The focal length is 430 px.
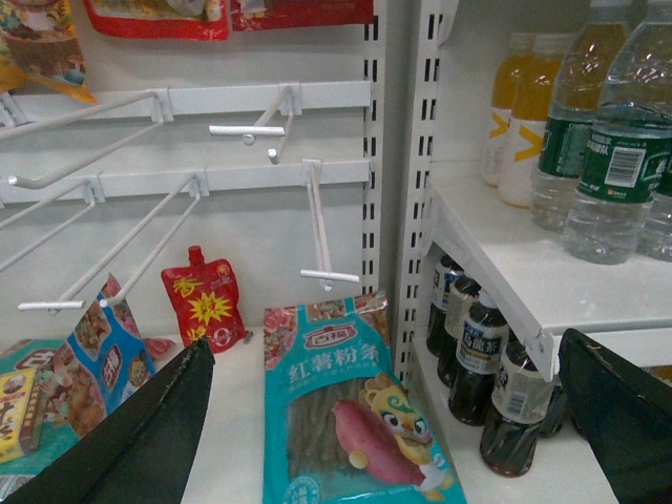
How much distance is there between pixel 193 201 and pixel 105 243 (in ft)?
0.465

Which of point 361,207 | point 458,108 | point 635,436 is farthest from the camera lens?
point 361,207

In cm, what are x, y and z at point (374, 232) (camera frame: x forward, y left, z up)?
(65.6, -4.4, 5.0)

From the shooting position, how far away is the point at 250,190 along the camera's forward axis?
0.577 metres

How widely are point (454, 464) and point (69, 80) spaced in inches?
24.85

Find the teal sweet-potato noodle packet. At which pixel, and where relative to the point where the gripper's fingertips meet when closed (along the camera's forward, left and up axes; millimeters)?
[352, 403], offset (389, 2, -139)

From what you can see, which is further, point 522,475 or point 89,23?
point 522,475

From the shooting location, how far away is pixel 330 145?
56.4 cm

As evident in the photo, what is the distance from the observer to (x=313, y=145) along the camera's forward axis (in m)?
0.559

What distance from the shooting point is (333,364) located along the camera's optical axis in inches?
21.72

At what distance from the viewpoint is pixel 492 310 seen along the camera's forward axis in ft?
1.657

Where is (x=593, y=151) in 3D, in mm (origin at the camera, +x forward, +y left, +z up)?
(355, -211, 97)

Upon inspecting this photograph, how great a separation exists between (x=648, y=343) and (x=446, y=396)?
35.5 centimetres

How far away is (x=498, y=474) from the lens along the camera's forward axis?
0.519m

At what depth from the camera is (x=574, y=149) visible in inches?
15.57

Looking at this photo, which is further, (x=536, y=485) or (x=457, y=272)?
(x=457, y=272)

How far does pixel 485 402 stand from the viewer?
0.561 m

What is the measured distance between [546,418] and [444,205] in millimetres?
307
